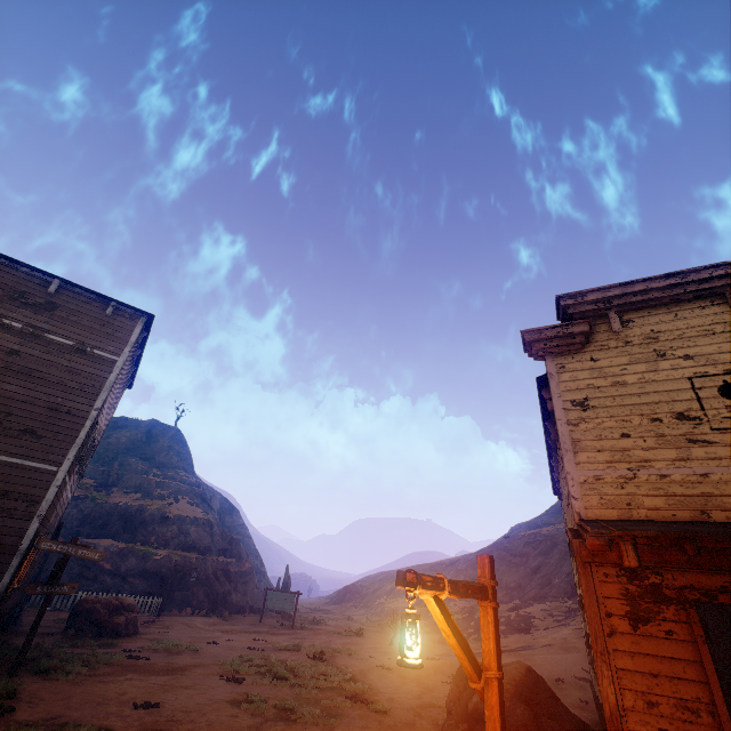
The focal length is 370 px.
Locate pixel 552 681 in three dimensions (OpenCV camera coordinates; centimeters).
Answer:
(800, 1353, 1566)

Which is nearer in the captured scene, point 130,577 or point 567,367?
point 567,367

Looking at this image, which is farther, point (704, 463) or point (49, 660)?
point (49, 660)

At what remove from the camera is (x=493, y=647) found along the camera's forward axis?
13.0ft

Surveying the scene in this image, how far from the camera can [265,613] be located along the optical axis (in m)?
31.3

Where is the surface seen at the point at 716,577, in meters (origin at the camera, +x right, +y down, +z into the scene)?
(5.01, 3.02, 5.21)

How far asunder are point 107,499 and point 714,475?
40513mm

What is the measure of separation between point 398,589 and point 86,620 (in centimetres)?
4236

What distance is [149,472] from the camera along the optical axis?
144 feet

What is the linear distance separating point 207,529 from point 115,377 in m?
25.7

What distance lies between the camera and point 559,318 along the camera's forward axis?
877 cm

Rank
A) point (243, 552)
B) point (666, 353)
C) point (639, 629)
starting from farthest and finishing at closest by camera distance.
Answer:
point (243, 552) → point (666, 353) → point (639, 629)

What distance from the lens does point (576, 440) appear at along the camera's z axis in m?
6.88

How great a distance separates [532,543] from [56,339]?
43630mm

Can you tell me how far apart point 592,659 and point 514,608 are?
26693 mm

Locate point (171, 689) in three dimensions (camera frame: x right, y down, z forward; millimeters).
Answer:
(-5359, 8963, 10117)

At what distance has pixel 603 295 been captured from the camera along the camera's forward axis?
7816 millimetres

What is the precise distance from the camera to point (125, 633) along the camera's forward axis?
52.4 feet

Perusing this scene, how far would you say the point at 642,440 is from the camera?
254 inches

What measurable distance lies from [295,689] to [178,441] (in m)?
49.2

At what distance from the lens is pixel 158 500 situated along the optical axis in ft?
117

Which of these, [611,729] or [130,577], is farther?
[130,577]

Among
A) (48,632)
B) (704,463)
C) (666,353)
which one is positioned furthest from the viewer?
(48,632)
